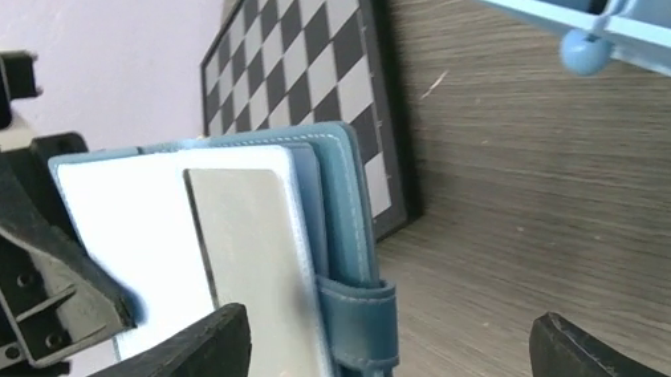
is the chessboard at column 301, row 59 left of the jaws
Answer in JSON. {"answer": true}
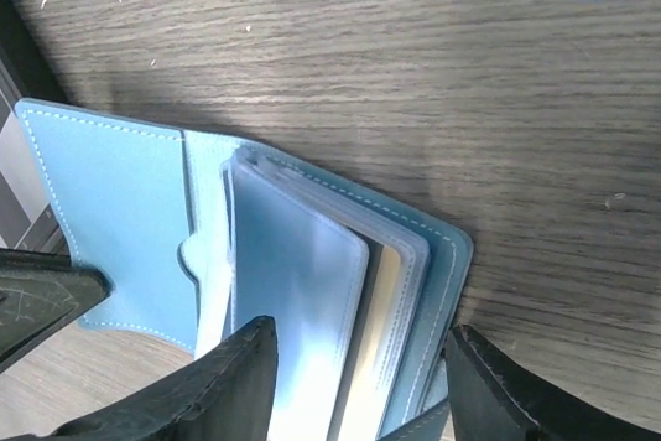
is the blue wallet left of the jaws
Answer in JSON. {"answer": true}
